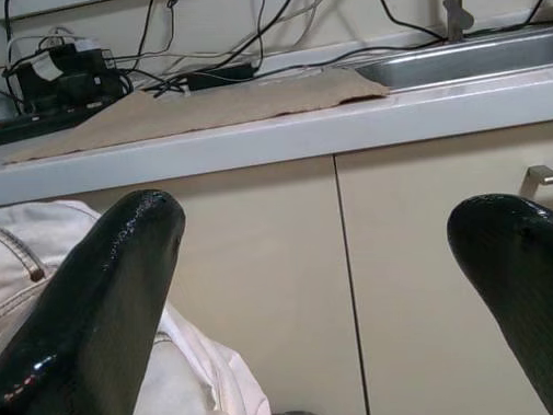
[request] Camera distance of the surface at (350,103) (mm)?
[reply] 436 mm
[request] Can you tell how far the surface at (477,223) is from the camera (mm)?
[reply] 91 mm
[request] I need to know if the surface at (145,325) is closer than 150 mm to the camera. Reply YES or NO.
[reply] YES
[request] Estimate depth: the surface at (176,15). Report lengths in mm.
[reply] 849 mm
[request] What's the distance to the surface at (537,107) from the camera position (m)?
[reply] 0.383 m
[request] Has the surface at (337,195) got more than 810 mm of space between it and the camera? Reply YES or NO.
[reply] NO
